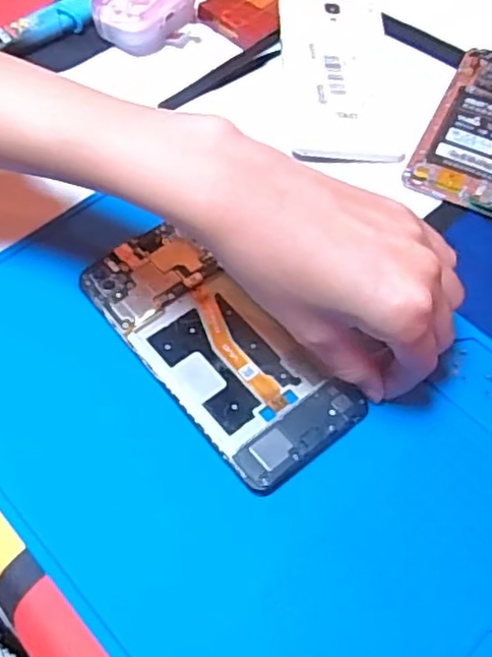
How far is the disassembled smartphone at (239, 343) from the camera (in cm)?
33.1
